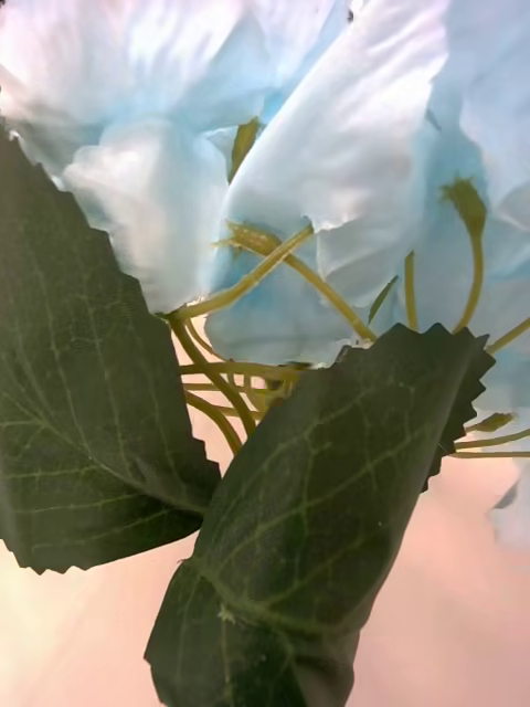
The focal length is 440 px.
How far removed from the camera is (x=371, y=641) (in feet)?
0.68

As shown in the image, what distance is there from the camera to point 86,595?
0.34 m

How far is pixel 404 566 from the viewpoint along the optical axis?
21.1 cm

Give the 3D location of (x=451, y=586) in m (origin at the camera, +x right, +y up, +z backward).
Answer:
(0.088, -0.106, -0.197)

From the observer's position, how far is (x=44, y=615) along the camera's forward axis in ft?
1.18

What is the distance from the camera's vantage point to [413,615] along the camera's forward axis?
20.2 centimetres

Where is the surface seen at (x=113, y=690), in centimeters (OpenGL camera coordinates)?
(-9.9, -22.8, -29.1)

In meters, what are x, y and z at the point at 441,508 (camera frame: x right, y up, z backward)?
(0.088, -0.075, -0.210)

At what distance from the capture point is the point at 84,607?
334mm

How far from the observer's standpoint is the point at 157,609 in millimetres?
292

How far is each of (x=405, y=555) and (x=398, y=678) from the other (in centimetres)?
5.3

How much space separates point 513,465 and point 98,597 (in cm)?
30.5

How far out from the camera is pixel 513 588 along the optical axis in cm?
18.3

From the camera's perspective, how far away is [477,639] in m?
0.18
